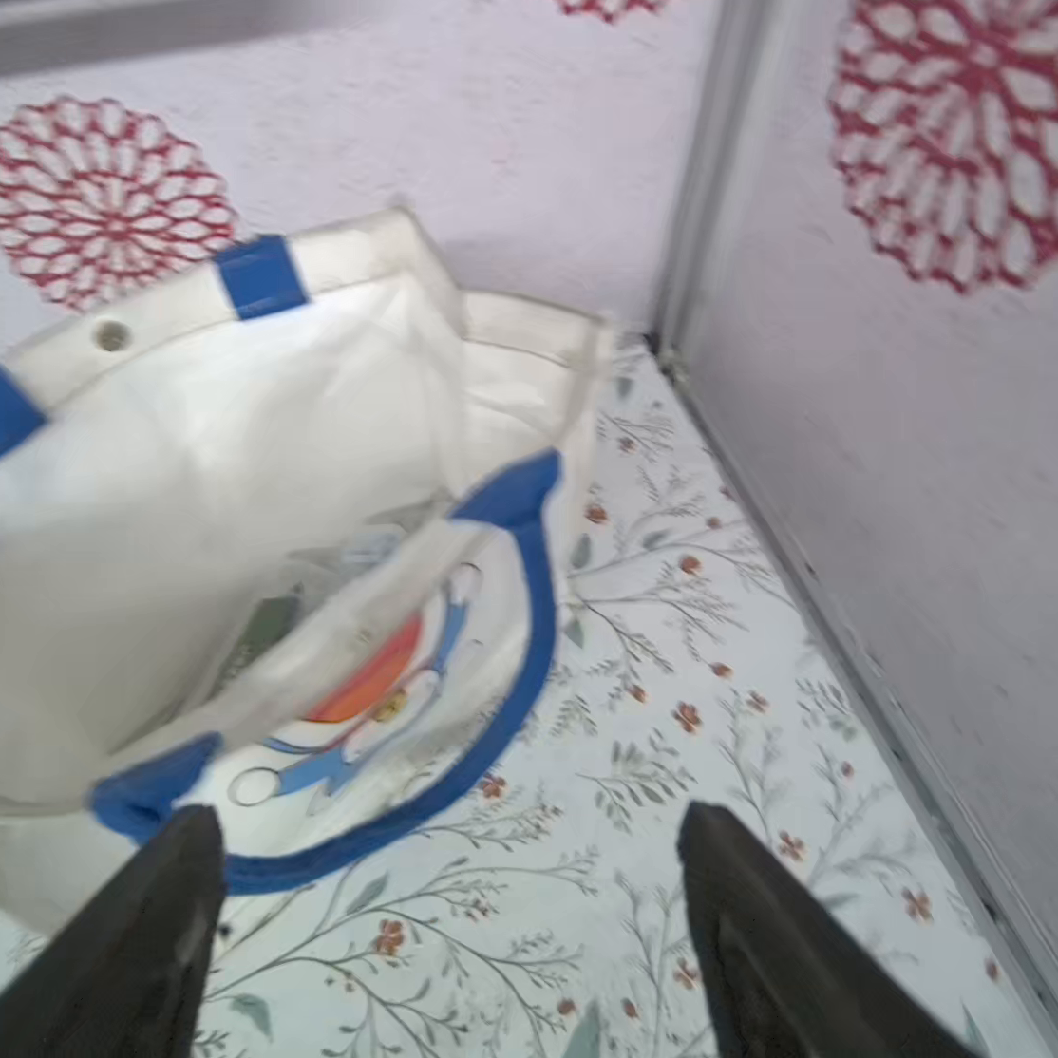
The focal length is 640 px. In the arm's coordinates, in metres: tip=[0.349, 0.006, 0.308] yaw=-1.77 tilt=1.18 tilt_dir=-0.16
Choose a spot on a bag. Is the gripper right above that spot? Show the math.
Bag: at (191, 568)
Going straight down, the gripper lands at: (511, 1006)
Error right in the picture ≈ -0.188 m
Error up in the picture ≈ 0.197 m
Picture right, in the arm's axes = (cos(yaw), sin(yaw)) = (cos(-1.77), sin(-1.77)) = (-0.198, -0.980)
Picture up, in the arm's axes = (-sin(yaw), cos(yaw)) = (0.980, -0.198)
Move = error right × picture right + error up × picture up = -0.188 × (-0.198, -0.980) + 0.197 × (0.980, -0.198) = (0.230, 0.145) m
Target = tip + move = (0.349, 0.006) + (0.230, 0.145) = (0.579, 0.151) m
Length of the move = √(0.230² + 0.145²) = 0.272 m
Lined up (within 0.02 m)? 0.272 ≥ 0.02, so no
